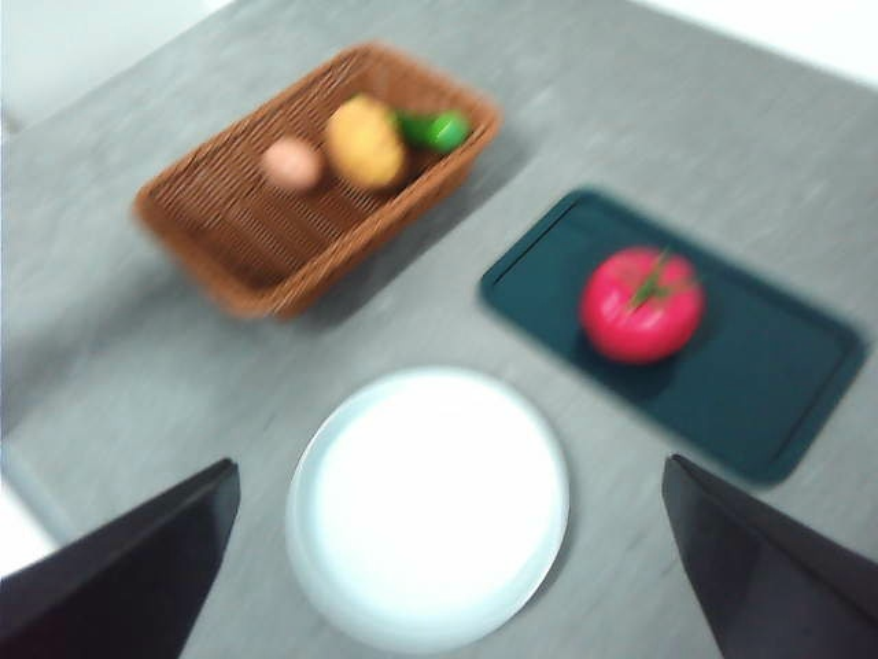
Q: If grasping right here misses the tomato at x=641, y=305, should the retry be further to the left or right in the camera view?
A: Right.
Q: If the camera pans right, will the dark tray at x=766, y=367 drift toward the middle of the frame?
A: Yes.
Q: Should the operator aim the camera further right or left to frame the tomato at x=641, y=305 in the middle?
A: Right.
